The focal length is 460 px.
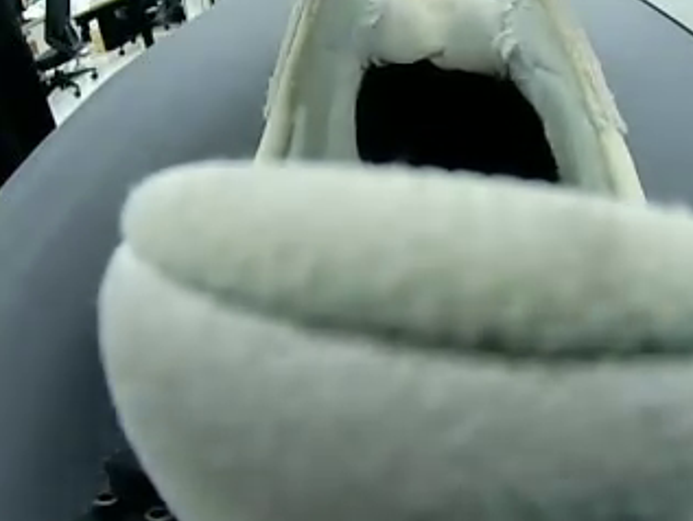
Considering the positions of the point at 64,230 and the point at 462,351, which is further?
the point at 64,230

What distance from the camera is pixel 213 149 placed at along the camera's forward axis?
278 millimetres

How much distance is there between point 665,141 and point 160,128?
1.142 ft

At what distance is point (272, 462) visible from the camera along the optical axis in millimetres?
43

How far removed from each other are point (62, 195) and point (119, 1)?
1677 millimetres

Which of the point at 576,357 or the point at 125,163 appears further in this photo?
the point at 125,163

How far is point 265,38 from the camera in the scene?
1.465 feet

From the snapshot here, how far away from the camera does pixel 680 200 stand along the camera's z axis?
180 millimetres

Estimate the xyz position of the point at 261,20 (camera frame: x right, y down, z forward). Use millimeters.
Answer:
(-119, -294, 514)

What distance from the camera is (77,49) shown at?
3488 mm

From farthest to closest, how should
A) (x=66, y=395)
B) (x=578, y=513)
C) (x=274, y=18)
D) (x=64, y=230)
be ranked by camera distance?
(x=274, y=18)
(x=64, y=230)
(x=66, y=395)
(x=578, y=513)

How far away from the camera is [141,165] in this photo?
0.285 m

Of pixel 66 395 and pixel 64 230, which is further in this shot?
pixel 64 230

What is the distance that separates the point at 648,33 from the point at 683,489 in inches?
19.45

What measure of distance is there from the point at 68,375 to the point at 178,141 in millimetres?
183

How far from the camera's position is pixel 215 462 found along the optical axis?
0.045 meters

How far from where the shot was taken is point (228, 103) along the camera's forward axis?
32.8 centimetres

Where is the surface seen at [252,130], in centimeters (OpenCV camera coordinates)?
(-6.4, -8.3, 28.8)

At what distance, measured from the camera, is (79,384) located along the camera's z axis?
16.5 centimetres

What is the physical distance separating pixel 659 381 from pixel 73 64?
488.9 cm

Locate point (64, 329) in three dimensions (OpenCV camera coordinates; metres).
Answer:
(-0.138, 0.032, 0.189)

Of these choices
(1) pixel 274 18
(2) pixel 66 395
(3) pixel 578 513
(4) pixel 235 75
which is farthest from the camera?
(1) pixel 274 18

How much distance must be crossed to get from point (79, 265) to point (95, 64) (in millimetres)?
4582
